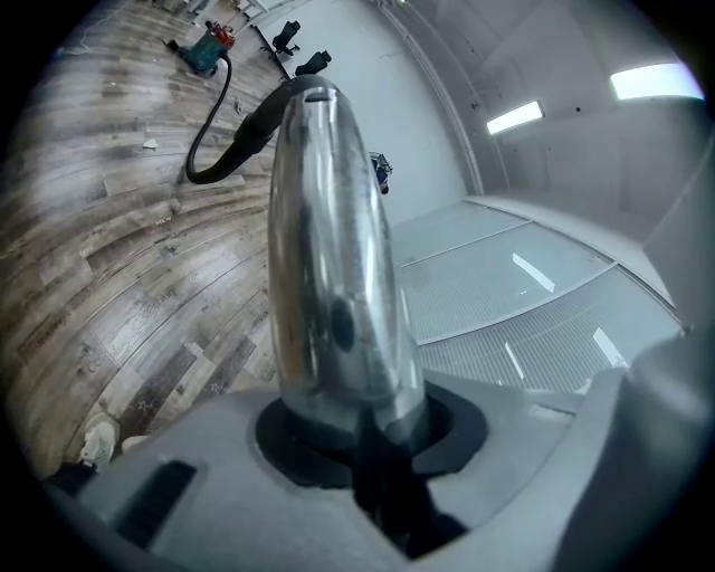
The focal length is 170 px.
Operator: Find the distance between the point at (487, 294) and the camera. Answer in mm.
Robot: approx. 1048 mm
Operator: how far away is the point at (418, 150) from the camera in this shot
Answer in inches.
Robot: approx. 118.6 in
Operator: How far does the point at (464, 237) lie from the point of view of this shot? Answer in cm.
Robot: approx. 187.2 cm
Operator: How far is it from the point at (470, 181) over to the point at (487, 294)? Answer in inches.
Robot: approx. 142.0 in
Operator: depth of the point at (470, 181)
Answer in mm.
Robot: approx. 3168 mm
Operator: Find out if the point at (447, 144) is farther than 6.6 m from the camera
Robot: nope
